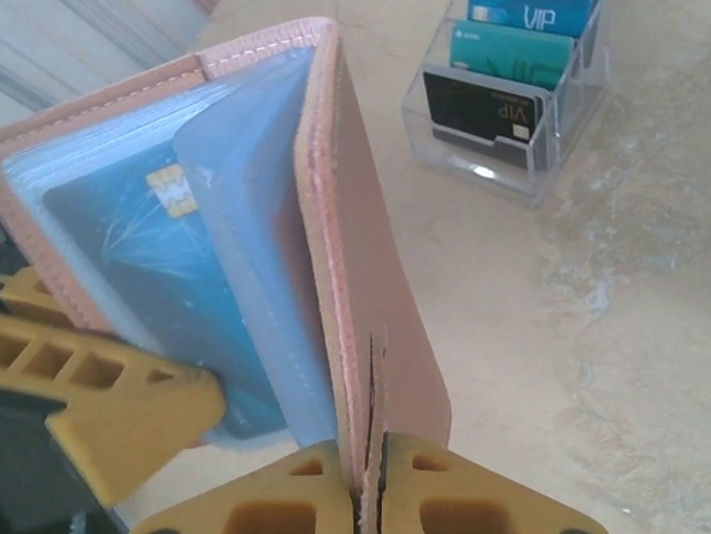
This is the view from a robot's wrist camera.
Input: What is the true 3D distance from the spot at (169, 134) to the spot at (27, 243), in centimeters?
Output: 4.7 cm
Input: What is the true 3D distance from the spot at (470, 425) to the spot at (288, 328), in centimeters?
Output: 26.7 cm
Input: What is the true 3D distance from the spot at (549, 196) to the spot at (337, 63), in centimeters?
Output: 28.9 cm
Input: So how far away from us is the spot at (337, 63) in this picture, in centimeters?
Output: 9.2 cm
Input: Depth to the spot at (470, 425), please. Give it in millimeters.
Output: 326 mm
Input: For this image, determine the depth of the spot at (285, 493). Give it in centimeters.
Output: 7.3 cm
